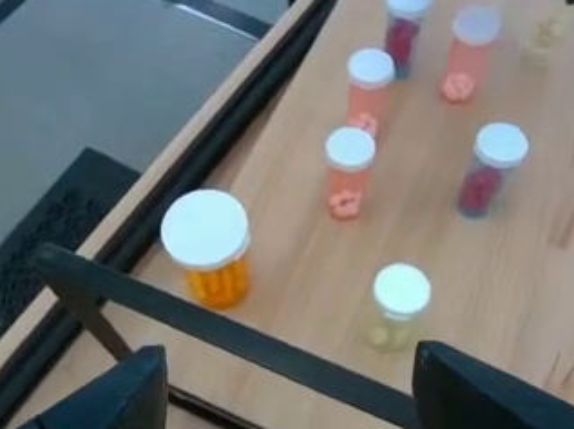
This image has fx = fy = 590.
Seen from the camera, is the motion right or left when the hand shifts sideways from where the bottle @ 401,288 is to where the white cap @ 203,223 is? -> left
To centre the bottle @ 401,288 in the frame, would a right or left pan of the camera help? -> right
